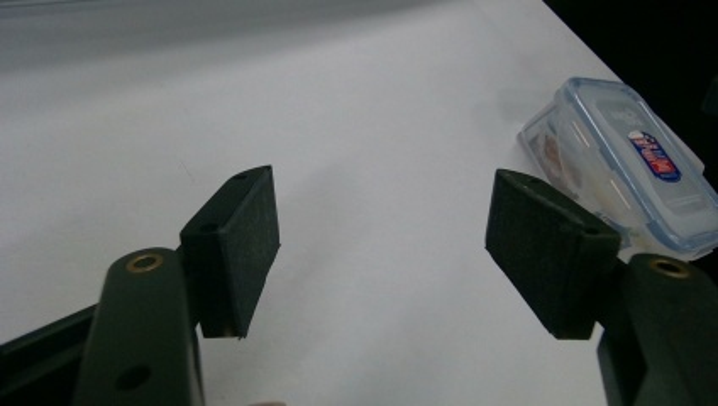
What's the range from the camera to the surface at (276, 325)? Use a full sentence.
Measured from the camera, the surface at (276, 325) is 141 millimeters away.
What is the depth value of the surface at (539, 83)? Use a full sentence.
The camera is separated from the surface at (539, 83) by 328 millimeters.
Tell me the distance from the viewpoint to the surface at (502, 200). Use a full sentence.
The estimated depth of the surface at (502, 200) from the camera is 103 millimeters.
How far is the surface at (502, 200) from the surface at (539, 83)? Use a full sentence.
The distance of the surface at (502, 200) from the surface at (539, 83) is about 277 millimeters.
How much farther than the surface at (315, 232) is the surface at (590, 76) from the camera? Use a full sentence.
Relative to the camera, the surface at (590, 76) is deeper than the surface at (315, 232) by 220 millimeters.
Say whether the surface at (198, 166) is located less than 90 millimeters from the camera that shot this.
no
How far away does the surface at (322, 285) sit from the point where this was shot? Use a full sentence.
Relative to the camera, the surface at (322, 285) sits at a depth of 156 millimeters.
